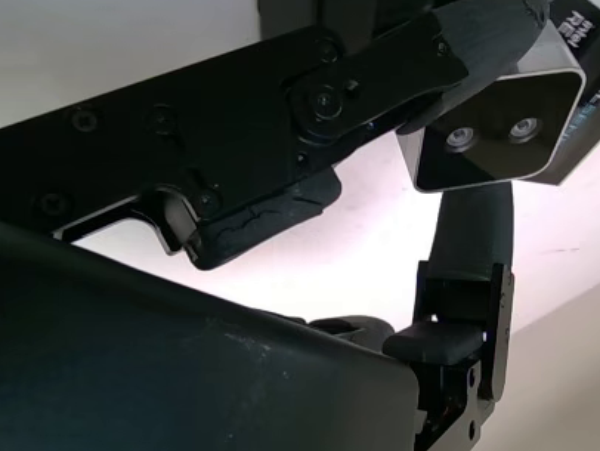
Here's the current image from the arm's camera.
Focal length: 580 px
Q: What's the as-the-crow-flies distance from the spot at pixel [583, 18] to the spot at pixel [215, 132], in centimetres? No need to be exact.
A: Straight line: 22 centimetres.
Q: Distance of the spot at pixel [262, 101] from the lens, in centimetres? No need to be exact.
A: It's roughly 9 centimetres from the lens.
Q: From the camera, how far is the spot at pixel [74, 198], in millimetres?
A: I'd say 78 millimetres.
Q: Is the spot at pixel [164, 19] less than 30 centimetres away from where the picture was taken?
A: yes
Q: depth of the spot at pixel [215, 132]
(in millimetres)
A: Estimated at 85 millimetres.
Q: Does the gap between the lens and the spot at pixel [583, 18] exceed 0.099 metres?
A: yes
